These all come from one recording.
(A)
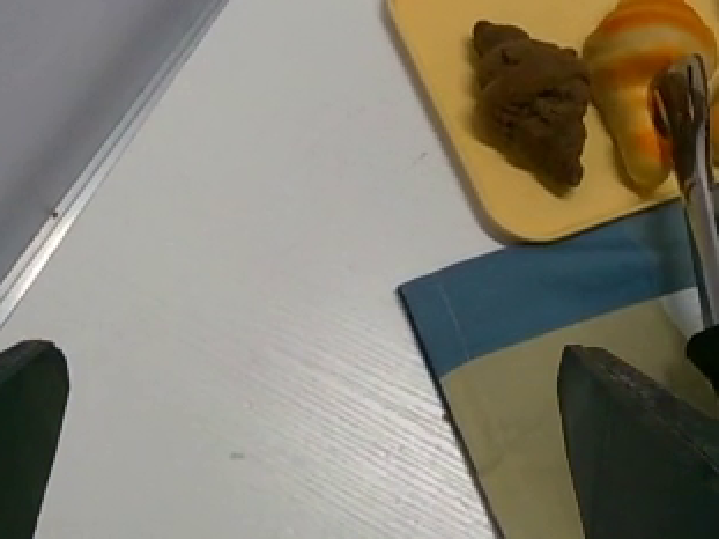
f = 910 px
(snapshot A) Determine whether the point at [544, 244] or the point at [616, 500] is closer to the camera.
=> point at [616, 500]
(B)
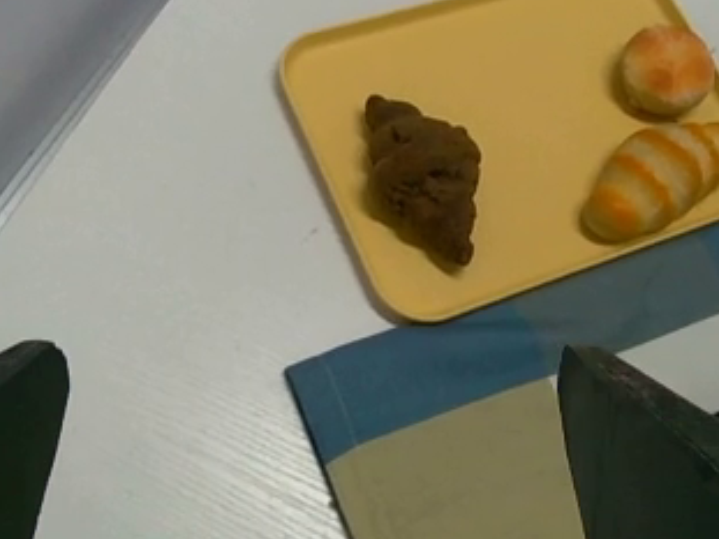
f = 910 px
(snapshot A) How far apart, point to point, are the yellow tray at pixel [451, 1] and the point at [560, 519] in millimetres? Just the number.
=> 350
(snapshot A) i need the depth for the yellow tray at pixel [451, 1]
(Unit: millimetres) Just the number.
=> 627
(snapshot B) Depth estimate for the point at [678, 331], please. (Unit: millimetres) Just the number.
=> 581
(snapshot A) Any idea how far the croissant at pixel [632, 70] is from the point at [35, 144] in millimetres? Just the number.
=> 371
